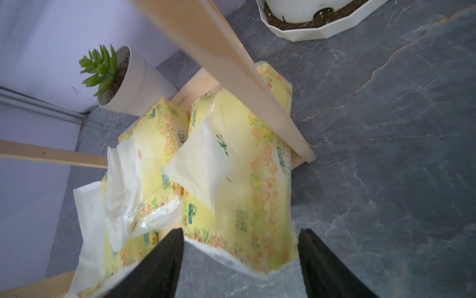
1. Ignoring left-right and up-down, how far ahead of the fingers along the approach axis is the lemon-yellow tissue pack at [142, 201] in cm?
Around 6.2 cm.
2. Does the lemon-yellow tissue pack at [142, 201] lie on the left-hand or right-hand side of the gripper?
Left.
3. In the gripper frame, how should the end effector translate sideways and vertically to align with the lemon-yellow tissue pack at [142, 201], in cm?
9.7 cm left and 3.3 cm down.
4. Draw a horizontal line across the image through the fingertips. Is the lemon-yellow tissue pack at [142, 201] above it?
Yes.
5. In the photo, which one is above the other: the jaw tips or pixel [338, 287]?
The jaw tips.
